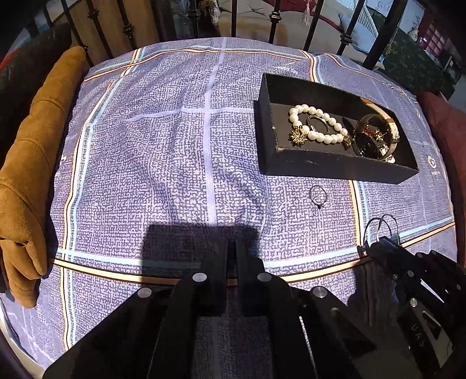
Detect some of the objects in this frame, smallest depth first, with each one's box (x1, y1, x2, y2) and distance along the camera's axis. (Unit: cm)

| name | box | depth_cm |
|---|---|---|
| black open box | [255, 73, 419, 184] | 12.3 |
| white pearl bracelet | [289, 104, 348, 145] | 16.3 |
| bangle bracelet | [353, 114, 395, 163] | 16.5 |

